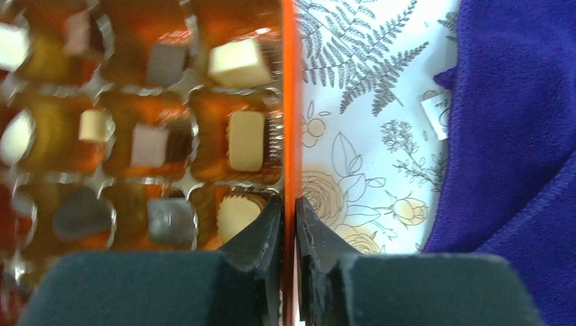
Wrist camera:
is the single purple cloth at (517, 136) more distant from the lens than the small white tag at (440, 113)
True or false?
False
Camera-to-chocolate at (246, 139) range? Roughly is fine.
About 15 centimetres
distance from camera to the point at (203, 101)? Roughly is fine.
About 16 centimetres
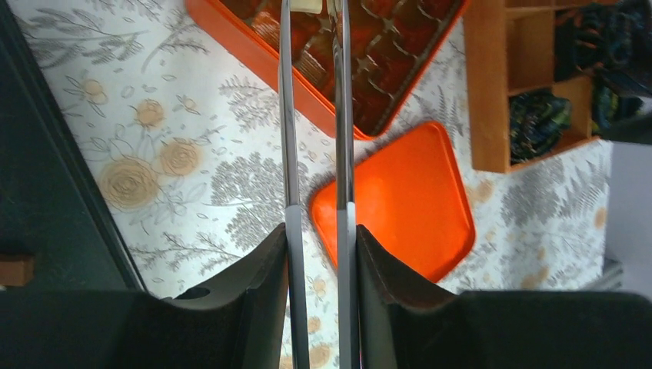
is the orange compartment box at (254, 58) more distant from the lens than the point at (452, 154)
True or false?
False
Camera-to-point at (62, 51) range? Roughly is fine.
About 22 centimetres
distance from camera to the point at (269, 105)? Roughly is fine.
About 29 centimetres
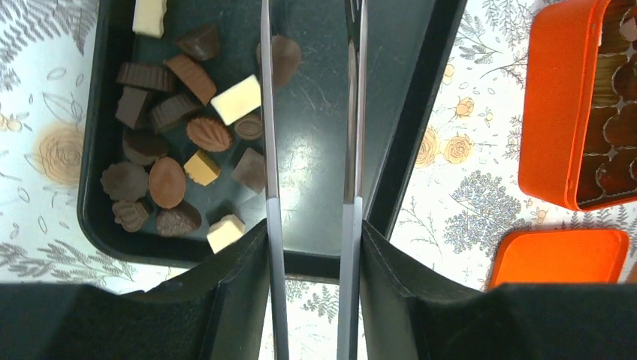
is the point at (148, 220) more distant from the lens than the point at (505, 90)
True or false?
False
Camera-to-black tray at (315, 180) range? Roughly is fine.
About 28 centimetres
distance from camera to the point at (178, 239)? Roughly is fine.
About 26 centimetres
